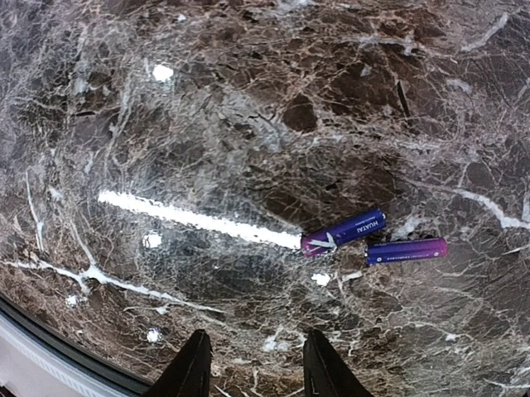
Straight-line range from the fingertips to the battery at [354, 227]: 7 centimeters.
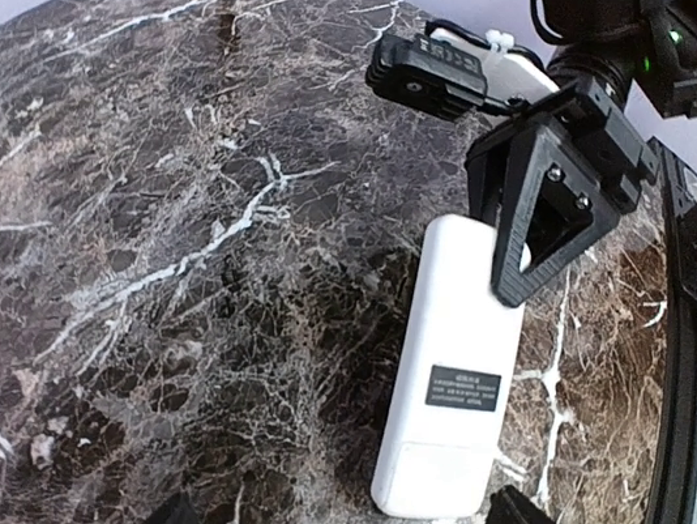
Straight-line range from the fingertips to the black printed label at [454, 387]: 10 centimeters.
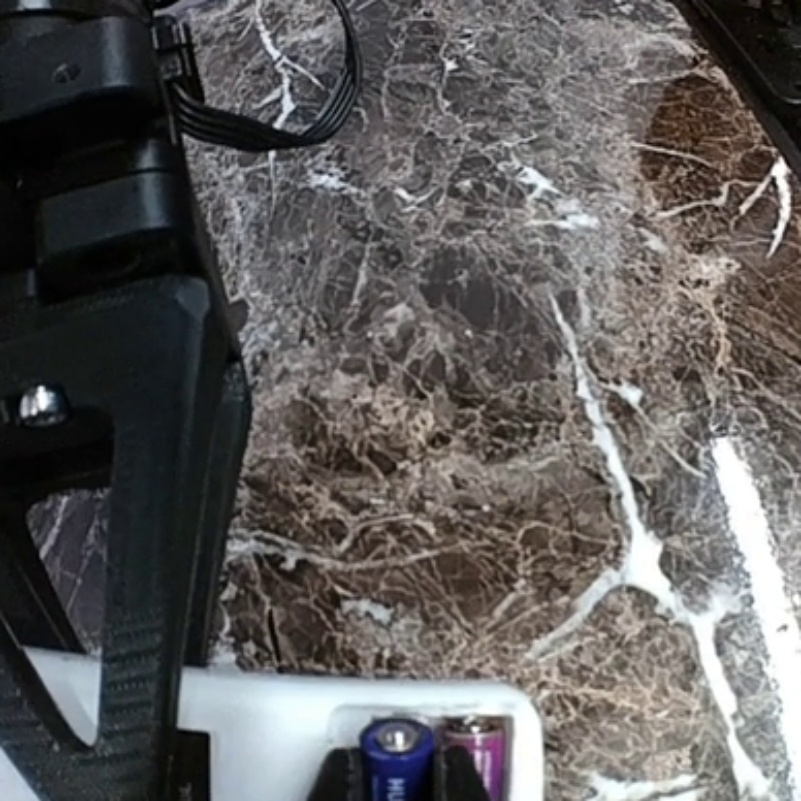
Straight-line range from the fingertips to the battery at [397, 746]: 1 centimeter.
